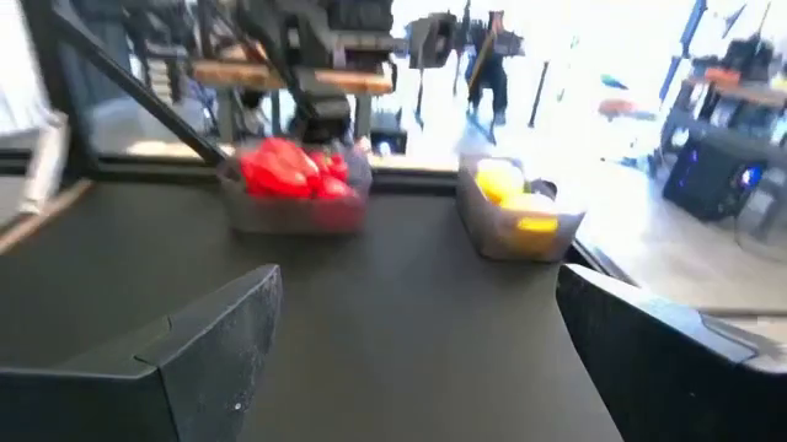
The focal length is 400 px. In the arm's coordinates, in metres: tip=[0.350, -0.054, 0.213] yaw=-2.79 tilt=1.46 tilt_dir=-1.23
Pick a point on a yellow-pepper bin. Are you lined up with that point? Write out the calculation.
Yellow-pepper bin: at (519, 214)
Spot straight below the gripper: below the picture
Error right in the picture ≈ 0.161 m
Error up in the picture ≈ 0.355 m
Picture right, in the arm's axes = (cos(yaw), sin(yaw)) = (cos(-2.79), sin(-2.79)) = (-0.939, -0.344)
Picture up, in the arm's axes = (-sin(yaw), cos(yaw)) = (0.344, -0.939)
Move = error right * picture right + error up * picture up = 0.161 * (-0.939, -0.344) + 0.355 * (0.344, -0.939) = (-0.029, -0.389) m
Goal = tip + move = (0.350, -0.054) + (-0.029, -0.389) = (0.321, -0.443) m
Length of the move = sqrt((-0.029)^2 + (-0.389)^2) = 0.390 m
Lined up (within 0.02 m)? 0.390 >= 0.02, so no
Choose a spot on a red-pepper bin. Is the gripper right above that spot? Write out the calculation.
Red-pepper bin: at (296, 184)
Spot straight below the gripper: below the picture
Error right in the picture ≈ -0.117 m
Error up in the picture ≈ 0.383 m
Picture right, in the arm's axes = (cos(yaw), sin(yaw)) = (cos(-2.79), sin(-2.79)) = (-0.939, -0.344)
Picture up, in the arm's axes = (-sin(yaw), cos(yaw)) = (0.344, -0.939)
Move = error right * picture right + error up * picture up = -0.117 * (-0.939, -0.344) + 0.383 * (0.344, -0.939) = (0.242, -0.319) m
Goal = tip + move = (0.350, -0.054) + (0.242, -0.319) = (0.592, -0.373) m
Length of the move = sqrt(0.242^2 + (-0.319)^2) = 0.400 m
Lined up (within 0.02 m)? 0.400 >= 0.02, so no
